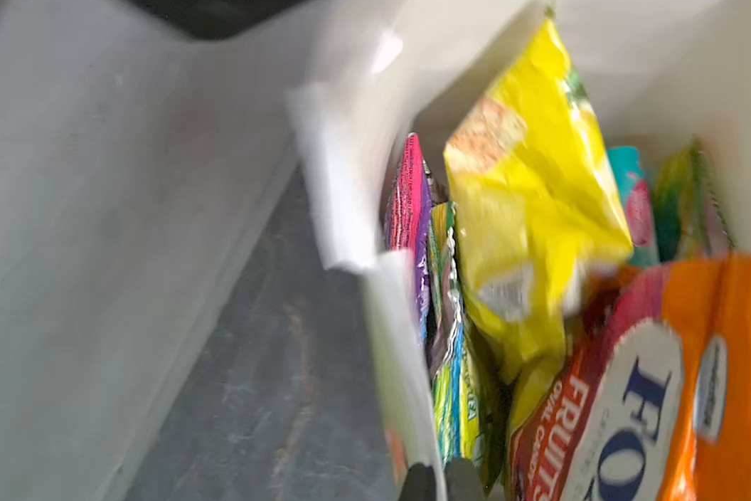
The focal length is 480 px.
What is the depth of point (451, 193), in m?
0.161
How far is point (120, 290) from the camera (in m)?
0.362
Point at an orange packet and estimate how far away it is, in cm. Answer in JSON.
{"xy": [643, 456], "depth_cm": 11.8}
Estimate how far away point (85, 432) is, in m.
0.386
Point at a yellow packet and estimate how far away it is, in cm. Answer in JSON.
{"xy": [530, 174], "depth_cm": 15.8}
